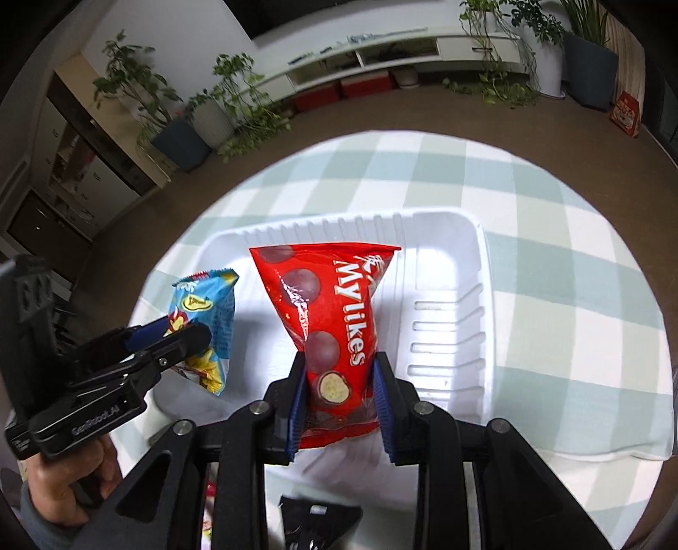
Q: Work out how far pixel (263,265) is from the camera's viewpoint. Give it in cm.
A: Pixel (263,265) lies at roughly 12.1 cm from the camera.
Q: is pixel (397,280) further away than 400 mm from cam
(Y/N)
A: N
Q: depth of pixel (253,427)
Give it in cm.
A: Relative to the camera, pixel (253,427) sits at a depth of 6.8 cm.
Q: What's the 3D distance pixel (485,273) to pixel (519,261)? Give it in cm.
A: The distance of pixel (485,273) from pixel (519,261) is about 5.1 cm.
